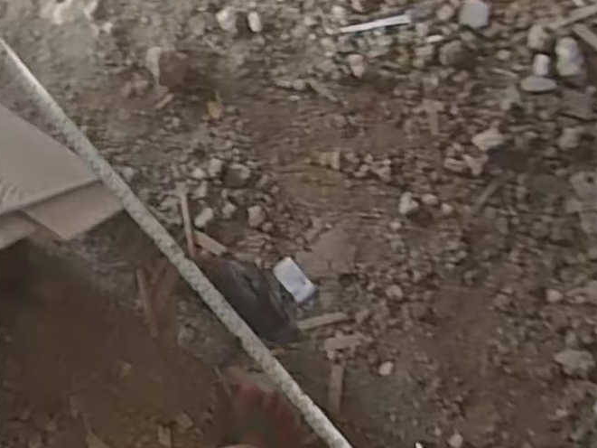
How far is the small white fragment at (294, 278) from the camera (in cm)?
118.8
